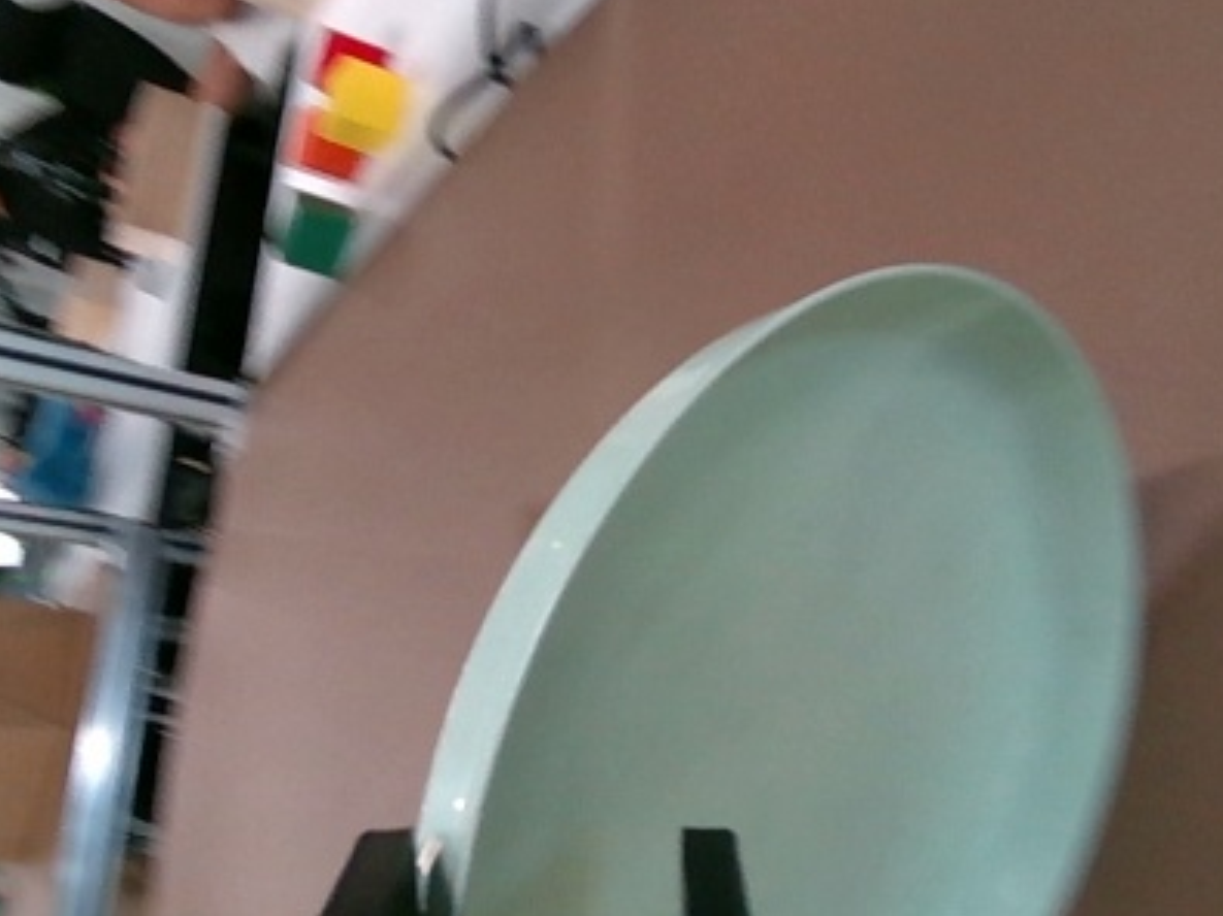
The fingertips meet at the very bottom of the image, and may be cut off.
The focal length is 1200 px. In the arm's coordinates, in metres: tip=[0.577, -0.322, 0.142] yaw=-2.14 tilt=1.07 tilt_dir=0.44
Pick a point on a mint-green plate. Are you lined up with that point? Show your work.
Mint-green plate: at (822, 614)
Where the gripper would land if lowered straight down: (553, 893)
Gap right in the picture ≈ 0.005 m
Gap up in the picture ≈ 0.045 m
Picture right, in the arm's axes = (cos(yaw), sin(yaw)) = (cos(-2.14), sin(-2.14)) = (-0.539, -0.842)
Picture up, in the arm's axes = (-sin(yaw), cos(yaw)) = (0.842, -0.539)
Move = gap right * picture right + gap up * picture up = 0.005 * (-0.539, -0.842) + 0.045 * (0.842, -0.539) = (0.035, -0.028) m
Target = tip + move = (0.577, -0.322) + (0.035, -0.028) = (0.612, -0.350) m
Length of the move = sqrt(0.035^2 + (-0.028)^2) = 0.045 m
Lined up (within 0.02 m)? 0.045 >= 0.02, so no
